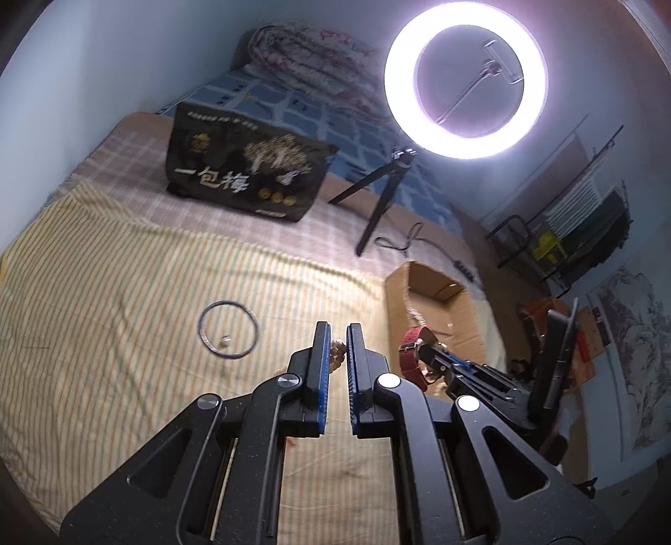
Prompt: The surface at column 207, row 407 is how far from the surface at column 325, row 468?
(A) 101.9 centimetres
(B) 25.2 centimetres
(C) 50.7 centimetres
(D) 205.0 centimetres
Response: (B)

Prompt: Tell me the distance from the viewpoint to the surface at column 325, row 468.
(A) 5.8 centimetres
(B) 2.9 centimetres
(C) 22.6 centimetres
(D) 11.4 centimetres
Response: (C)

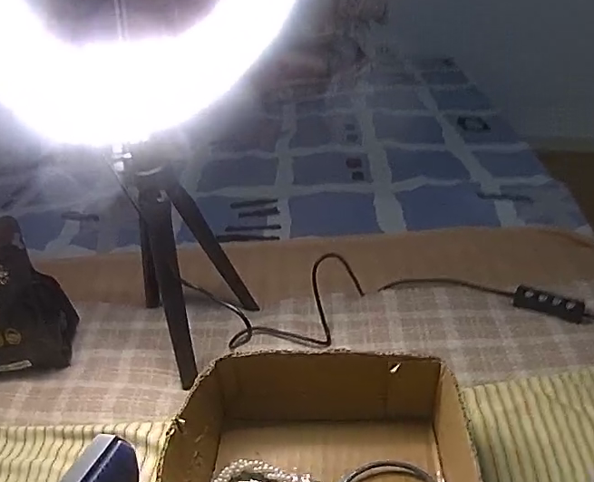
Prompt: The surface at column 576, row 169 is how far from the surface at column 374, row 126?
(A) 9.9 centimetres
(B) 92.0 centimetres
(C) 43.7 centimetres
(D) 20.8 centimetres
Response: (B)

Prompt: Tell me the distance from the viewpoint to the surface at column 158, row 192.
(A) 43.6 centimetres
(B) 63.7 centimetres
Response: (A)

